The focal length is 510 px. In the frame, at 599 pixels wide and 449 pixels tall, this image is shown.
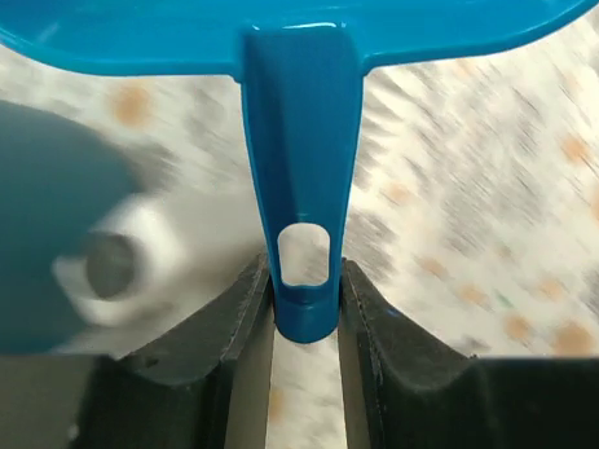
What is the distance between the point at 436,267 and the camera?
39.6 cm

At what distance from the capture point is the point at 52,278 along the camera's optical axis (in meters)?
0.33

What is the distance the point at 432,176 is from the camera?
0.39 metres

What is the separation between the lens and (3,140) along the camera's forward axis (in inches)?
12.21

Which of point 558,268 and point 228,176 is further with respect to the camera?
point 228,176

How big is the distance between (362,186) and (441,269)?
0.294 ft

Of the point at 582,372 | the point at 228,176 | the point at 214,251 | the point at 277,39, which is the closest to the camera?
the point at 582,372

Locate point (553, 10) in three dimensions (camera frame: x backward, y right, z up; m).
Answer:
(-0.078, 0.041, 0.034)

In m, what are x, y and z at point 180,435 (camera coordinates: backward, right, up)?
(-0.052, -0.012, -0.021)

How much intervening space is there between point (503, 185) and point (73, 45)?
1.161ft

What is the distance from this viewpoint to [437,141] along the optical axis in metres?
0.39

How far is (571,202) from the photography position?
0.36m

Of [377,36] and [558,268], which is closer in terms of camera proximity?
[377,36]

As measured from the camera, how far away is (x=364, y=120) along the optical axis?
0.40 meters

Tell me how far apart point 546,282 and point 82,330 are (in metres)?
0.36

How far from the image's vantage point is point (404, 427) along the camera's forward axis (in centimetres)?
5.0

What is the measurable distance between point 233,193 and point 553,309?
0.886 ft

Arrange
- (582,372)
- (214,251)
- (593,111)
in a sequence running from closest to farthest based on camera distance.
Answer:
(582,372) < (214,251) < (593,111)

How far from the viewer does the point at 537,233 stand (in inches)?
14.68

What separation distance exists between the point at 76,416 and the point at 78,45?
0.203ft

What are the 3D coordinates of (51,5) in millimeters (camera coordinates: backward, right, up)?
(-81, -40, 36)

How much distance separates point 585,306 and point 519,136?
13.4 centimetres

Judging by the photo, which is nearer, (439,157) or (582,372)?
(582,372)
